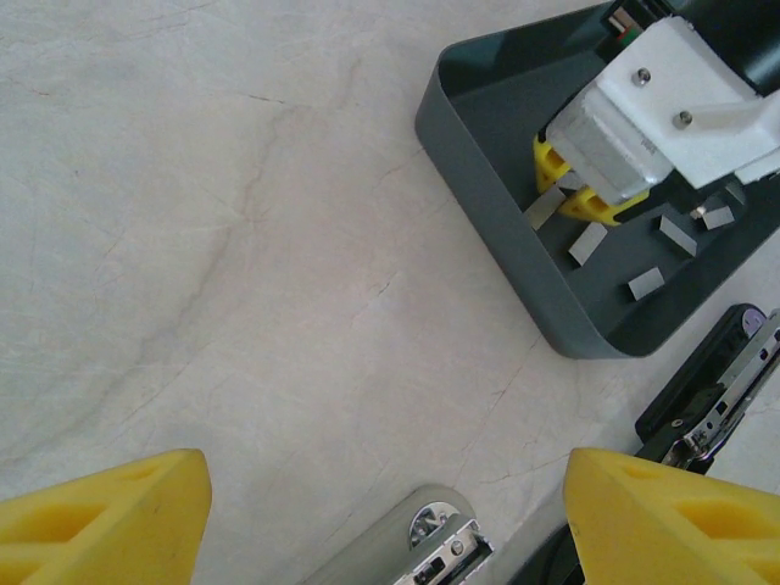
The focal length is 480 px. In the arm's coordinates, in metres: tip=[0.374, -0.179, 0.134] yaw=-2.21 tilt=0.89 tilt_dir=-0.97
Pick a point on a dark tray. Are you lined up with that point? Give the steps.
Dark tray: at (500, 84)
Spot straight below the gripper: (282, 478)
Error right in the image ≈ 0.121 m
Error up in the image ≈ 0.234 m
Image right, in the arm's axes = (cos(yaw), sin(yaw)) = (cos(-2.21), sin(-2.21)) = (-0.597, -0.803)
Image up, in the arm's axes = (-sin(yaw), cos(yaw)) = (0.803, -0.597)
Move = error right × image right + error up × image up = 0.121 × (-0.597, -0.803) + 0.234 × (0.803, -0.597) = (0.116, -0.237) m
New position = tip + move = (0.374, -0.179) + (0.116, -0.237) = (0.490, -0.416) m
Distance to move = √(0.116² + (-0.237)²) = 0.264 m
Lined up (within 0.02 m)? 0.264 ≥ 0.02, so no
